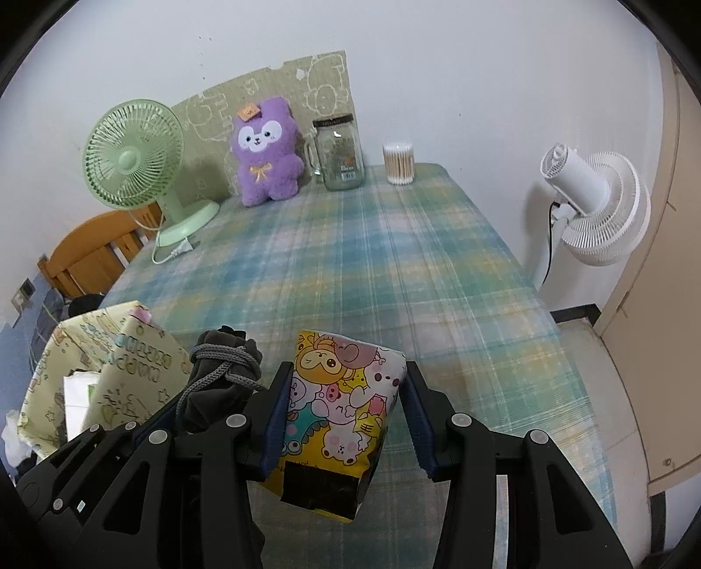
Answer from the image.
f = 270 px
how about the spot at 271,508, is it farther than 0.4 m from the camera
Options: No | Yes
No
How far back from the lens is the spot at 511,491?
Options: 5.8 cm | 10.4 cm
5.8 cm
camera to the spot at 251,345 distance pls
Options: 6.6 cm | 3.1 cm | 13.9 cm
13.9 cm
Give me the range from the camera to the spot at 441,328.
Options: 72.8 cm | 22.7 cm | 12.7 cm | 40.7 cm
22.7 cm
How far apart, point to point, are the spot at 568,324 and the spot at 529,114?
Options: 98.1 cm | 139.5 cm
98.1 cm
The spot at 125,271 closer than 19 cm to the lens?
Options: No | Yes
No
